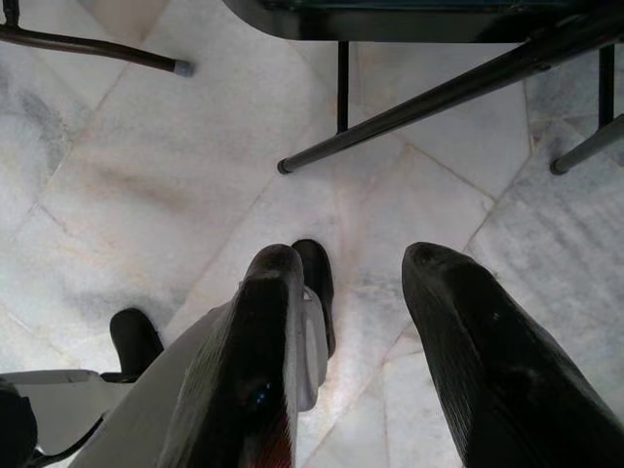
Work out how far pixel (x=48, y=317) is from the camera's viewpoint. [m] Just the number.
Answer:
0.694
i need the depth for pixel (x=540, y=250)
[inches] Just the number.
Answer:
25.3
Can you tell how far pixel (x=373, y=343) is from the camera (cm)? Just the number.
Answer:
65.5
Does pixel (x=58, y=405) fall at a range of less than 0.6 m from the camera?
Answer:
Yes.
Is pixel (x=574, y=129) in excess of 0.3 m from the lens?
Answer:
Yes.
